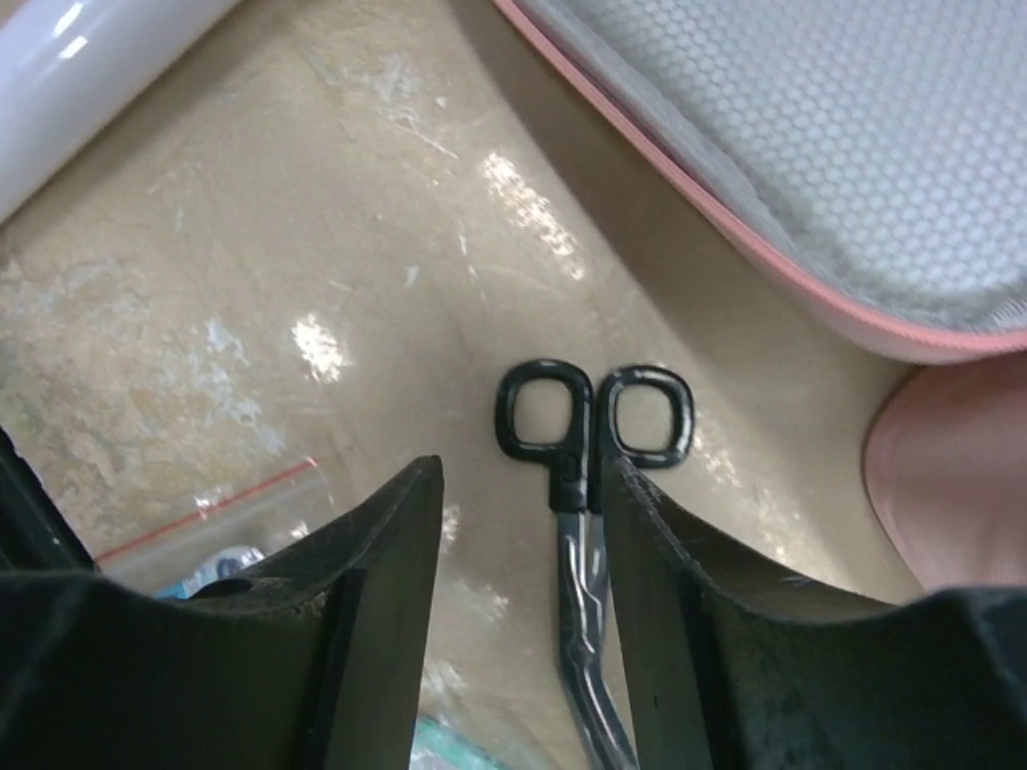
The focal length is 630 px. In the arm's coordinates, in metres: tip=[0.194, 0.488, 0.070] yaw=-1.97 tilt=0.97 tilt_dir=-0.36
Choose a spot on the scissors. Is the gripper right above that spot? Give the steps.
Scissors: at (572, 457)
Going straight down, the gripper lands at: (531, 466)
Gap right in the image ≈ 0.013 m
Gap up in the image ≈ 0.002 m
Image right, in the arm's axes = (cos(yaw), sin(yaw)) = (cos(-1.97), sin(-1.97)) = (-0.389, -0.921)
Image up, in the arm's axes = (-sin(yaw), cos(yaw)) = (0.921, -0.389)
Move = gap right × image right + gap up × image up = 0.013 × (-0.389, -0.921) + 0.002 × (0.921, -0.389) = (-0.003, -0.013) m
Target = tip + move = (0.194, 0.488) + (-0.003, -0.013) = (0.191, 0.475) m
Distance to move = √((-0.003)² + (-0.013)²) = 0.013 m
Lined up (within 0.02 m)? 0.013 < 0.02, so yes
